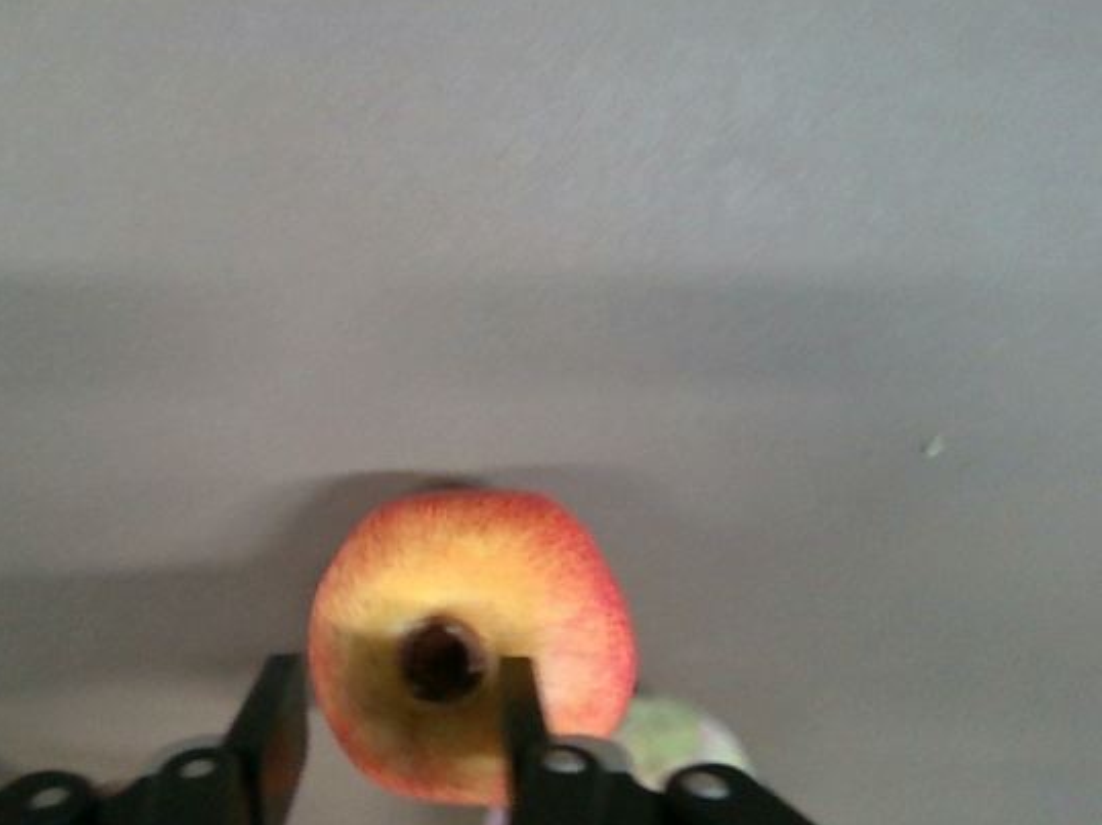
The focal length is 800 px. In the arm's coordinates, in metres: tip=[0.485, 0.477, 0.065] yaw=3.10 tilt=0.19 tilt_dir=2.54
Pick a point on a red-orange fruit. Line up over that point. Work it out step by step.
Red-orange fruit: pixel (470, 641)
Going straight down, the gripper lands at: (399, 694)
Gap right in the picture ≈ 0.015 m
Gap up in the picture ≈ 0.011 m
Picture right, in the arm's axes = (cos(yaw), sin(yaw)) = (cos(3.10), sin(3.10)) = (-0.999, 0.042)
Picture up, in the arm's axes = (-sin(yaw), cos(yaw)) = (-0.042, -0.999)
Move = gap right * picture right + gap up * picture up = 0.015 * (-0.999, 0.042) + 0.011 * (-0.042, -0.999) = (-0.015, -0.010) m
New position = tip + move = (0.485, 0.477) + (-0.015, -0.010) = (0.470, 0.467) m
Distance to move = sqrt((-0.015)^2 + (-0.010)^2) = 0.018 m
Already lined up (within 0.02 m)? 0.018 < 0.02, so yes
